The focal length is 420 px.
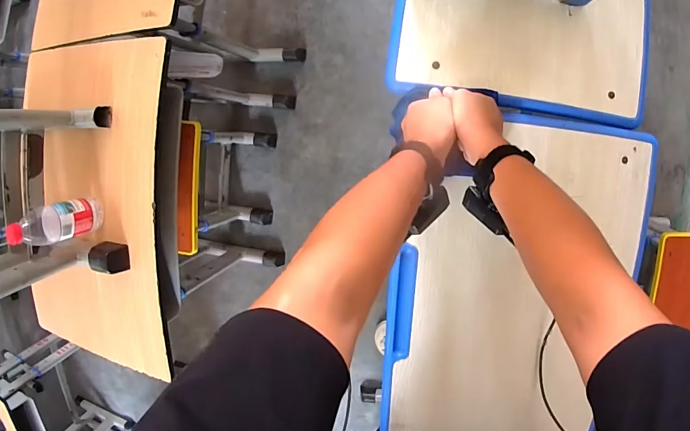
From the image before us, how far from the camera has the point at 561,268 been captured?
288 millimetres

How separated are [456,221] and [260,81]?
100.4 centimetres

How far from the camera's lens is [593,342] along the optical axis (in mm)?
243

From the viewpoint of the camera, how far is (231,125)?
142.6 centimetres

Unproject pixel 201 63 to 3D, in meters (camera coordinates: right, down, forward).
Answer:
(-0.357, -0.353, 0.910)

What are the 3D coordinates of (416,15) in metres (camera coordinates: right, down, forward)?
(0.094, -0.285, 0.538)

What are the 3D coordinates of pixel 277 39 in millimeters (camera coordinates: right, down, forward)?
(-253, -599, 1343)

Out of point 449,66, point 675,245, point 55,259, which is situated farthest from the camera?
point 675,245

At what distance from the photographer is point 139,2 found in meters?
0.631

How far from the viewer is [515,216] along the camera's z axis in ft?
1.185

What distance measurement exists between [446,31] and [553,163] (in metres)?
0.245

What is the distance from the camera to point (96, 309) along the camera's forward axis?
0.773m

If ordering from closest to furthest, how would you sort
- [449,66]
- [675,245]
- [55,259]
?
1. [449,66]
2. [55,259]
3. [675,245]

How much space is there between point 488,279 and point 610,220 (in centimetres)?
21.0

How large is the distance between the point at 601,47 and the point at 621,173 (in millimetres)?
196

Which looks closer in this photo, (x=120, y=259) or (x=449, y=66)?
(x=449, y=66)

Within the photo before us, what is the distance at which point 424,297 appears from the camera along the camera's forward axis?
60.7cm

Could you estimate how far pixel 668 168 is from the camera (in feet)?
3.613

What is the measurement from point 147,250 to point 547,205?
0.659 metres

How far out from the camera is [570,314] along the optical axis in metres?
0.275

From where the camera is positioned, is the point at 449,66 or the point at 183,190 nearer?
the point at 449,66

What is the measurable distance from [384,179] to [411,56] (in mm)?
257
